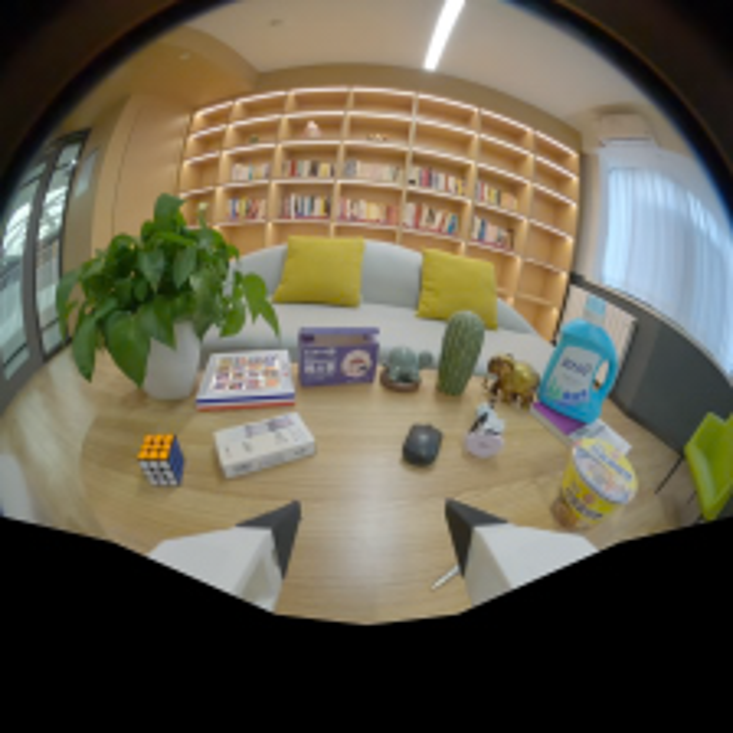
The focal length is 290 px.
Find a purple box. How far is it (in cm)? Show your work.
Position in the image: (338, 355)
Opposite edges: (299, 356), (377, 356)
Size in pixels = 377 - 299 = 78 px
Actual size ~ 16.1 cm
Distance from the camera = focal length * actual size / size in pixels = 290 * 16.1 / 78 = 59.9 cm
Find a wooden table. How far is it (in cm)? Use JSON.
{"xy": [351, 492], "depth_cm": 35.6}
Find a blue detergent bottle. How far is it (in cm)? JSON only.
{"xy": [577, 371], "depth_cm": 48.8}
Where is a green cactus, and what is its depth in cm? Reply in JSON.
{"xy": [459, 351], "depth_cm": 55.4}
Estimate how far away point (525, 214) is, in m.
2.022
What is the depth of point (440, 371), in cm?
60.2
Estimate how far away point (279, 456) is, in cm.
37.7
